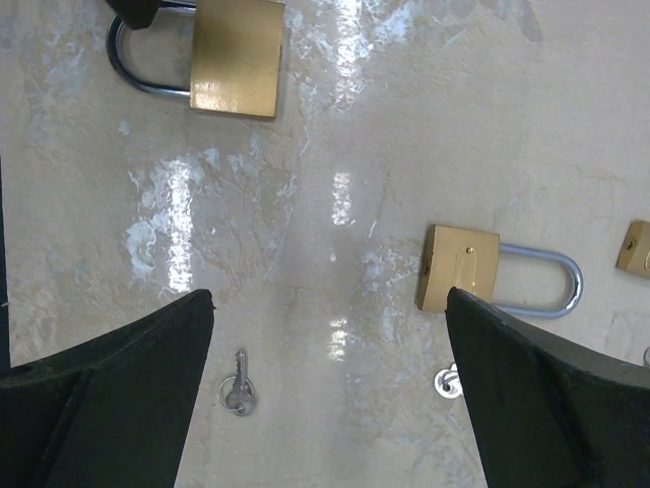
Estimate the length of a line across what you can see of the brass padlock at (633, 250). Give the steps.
Real size ≈ 3.7 cm
Edges: (633, 222), (633, 272)
Size in pixels = 272 − 222 = 50 px
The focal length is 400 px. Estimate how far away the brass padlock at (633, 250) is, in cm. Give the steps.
Distance from the camera = focal length × real size ÷ size in pixels = 400 × 3.7 ÷ 50 = 29.6 cm
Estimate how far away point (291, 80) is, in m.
0.249
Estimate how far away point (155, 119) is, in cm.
24.3
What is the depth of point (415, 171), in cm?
26.3
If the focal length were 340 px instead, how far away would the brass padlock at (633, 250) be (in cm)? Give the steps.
Distance from the camera = focal length × real size ÷ size in pixels = 340 × 3.7 ÷ 50 = 25.2 cm
